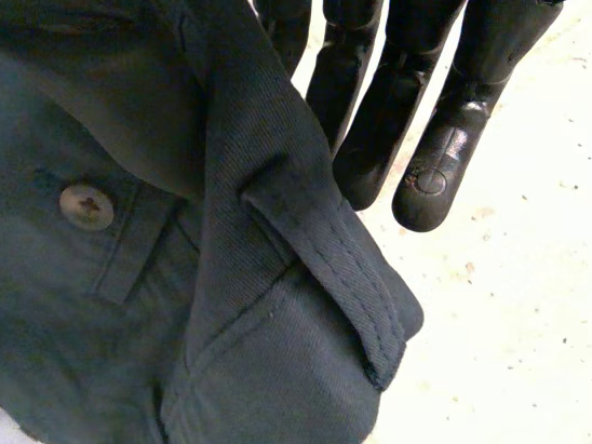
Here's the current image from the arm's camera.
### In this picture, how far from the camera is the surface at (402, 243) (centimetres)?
63.3

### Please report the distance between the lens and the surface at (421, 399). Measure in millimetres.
595

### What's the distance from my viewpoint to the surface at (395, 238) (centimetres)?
63.8

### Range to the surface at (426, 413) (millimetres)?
590

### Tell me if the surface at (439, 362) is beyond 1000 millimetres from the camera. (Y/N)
N

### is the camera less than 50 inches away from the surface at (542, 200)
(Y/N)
Y

